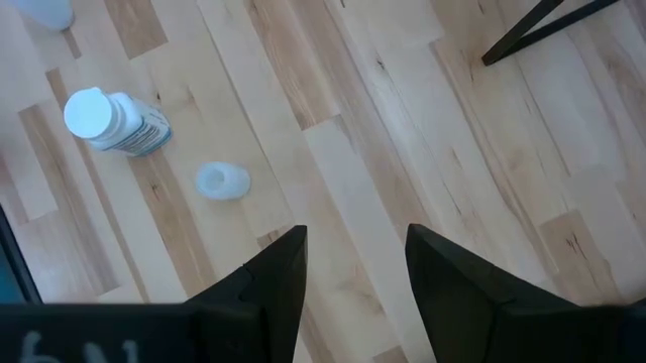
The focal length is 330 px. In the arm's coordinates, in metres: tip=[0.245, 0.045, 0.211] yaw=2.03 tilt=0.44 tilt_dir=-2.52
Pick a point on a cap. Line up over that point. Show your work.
Cap: pixel (91, 110)
Where the gripper would land: (354, 218)
Offset right in the picture ≈ -0.209 m
Offset up in the picture ≈ 0.087 m
Picture right, in the arm's axes = (cos(yaw), sin(yaw)) = (cos(2.03), sin(2.03)) = (-0.443, 0.896)
Picture up, in the arm's axes = (-sin(yaw), cos(yaw)) = (-0.896, -0.443)
Move = offset right × picture right + offset up × picture up = -0.209 × (-0.443, 0.896) + 0.087 × (-0.896, -0.443) = (0.015, -0.226) m
New position = tip + move = (0.245, 0.045) + (0.015, -0.226) = (0.260, -0.181) m
Length of the move = √(0.015² + (-0.226)²) = 0.226 m
Lined up already (within 0.02 m)? 0.226 ≥ 0.02, so no
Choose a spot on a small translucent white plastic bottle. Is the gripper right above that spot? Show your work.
Small translucent white plastic bottle: pixel (122, 125)
Where the gripper would land: (354, 218)
Offset right in the picture ≈ -0.194 m
Offset up in the picture ≈ 0.078 m
Picture right, in the arm's axes = (cos(yaw), sin(yaw)) = (cos(2.03), sin(2.03)) = (-0.443, 0.896)
Picture up, in the arm's axes = (-sin(yaw), cos(yaw)) = (-0.896, -0.443)
Move = offset right × picture right + offset up × picture up = -0.194 × (-0.443, 0.896) + 0.078 × (-0.896, -0.443) = (0.016, -0.208) m
New position = tip + move = (0.245, 0.045) + (0.016, -0.208) = (0.261, -0.163) m
Length of the move = √(0.016² + (-0.208)²) = 0.209 m
Lined up (within 0.02 m)? 0.209 ≥ 0.02, so no
